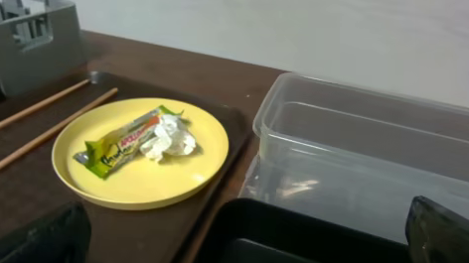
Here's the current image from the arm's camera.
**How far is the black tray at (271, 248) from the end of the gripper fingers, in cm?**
20.6 centimetres

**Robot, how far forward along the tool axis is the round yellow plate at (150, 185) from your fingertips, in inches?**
7.7 inches

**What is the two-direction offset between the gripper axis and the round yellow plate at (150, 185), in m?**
0.094 metres to the left / 0.135 metres down

